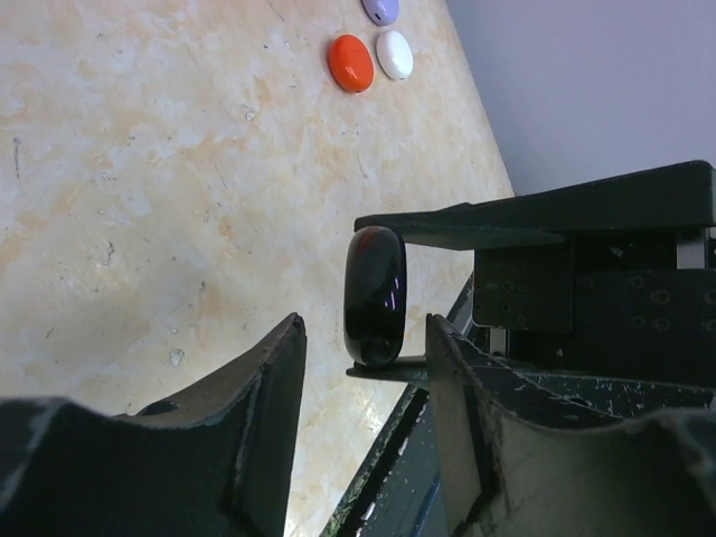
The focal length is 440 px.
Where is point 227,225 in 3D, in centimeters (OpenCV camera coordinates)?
(-8.6, -2.8, 27.7)

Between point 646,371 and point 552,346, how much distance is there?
0.038m

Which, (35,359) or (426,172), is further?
(426,172)

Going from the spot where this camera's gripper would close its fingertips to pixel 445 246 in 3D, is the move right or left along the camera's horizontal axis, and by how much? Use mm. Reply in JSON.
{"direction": "right", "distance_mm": 36}

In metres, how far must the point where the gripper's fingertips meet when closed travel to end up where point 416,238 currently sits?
0.047

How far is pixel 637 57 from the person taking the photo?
0.582 metres

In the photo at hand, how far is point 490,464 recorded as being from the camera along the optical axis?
0.069 metres

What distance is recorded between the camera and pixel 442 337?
0.119m

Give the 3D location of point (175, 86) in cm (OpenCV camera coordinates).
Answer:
(-11.4, -11.0, 26.2)

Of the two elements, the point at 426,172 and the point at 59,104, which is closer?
the point at 59,104

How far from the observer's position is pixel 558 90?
2.122 feet

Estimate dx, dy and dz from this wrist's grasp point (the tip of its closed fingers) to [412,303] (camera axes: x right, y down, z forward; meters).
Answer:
(0.046, 0.015, 0.278)

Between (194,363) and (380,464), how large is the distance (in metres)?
0.194

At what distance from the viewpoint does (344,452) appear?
0.326 metres

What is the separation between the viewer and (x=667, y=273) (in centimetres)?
15.5

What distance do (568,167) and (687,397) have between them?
0.636 metres

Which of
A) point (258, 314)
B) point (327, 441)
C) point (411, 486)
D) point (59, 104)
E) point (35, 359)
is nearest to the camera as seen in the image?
point (35, 359)

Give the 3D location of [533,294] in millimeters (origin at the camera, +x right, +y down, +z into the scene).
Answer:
(74, 11, 191)

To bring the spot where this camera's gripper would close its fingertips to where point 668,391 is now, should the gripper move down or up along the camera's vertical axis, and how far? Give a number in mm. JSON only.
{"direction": "down", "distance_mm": 20}

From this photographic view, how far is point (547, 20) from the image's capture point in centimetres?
60.9

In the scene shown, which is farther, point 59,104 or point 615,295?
point 59,104

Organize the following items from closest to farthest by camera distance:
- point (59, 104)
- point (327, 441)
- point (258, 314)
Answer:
point (59, 104), point (258, 314), point (327, 441)

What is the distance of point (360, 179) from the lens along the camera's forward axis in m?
0.393

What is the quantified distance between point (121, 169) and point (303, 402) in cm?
18.5

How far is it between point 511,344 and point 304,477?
176 mm

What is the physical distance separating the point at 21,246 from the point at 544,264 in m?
0.230

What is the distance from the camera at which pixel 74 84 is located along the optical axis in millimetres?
219
